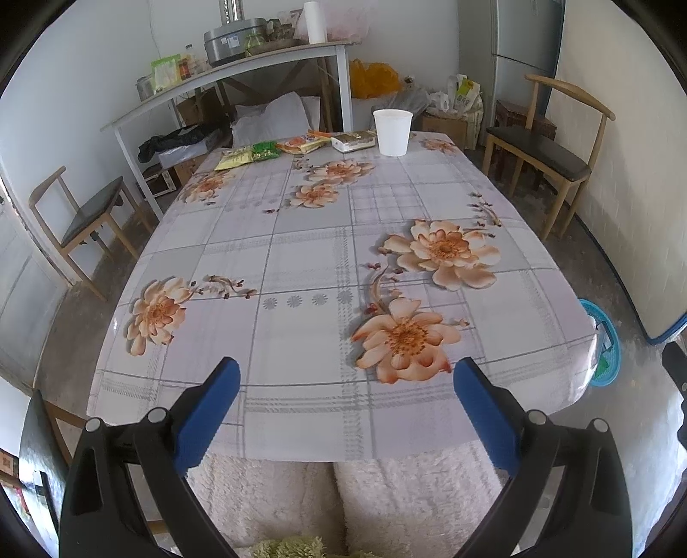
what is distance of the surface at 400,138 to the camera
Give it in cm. 42.0 cm
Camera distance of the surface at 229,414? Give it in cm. 18.6 cm
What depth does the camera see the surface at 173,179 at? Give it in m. 1.447 m
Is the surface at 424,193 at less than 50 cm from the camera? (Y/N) Y
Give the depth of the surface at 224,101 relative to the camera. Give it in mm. 1572 mm
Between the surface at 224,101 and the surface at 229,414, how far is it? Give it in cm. 230.1 cm
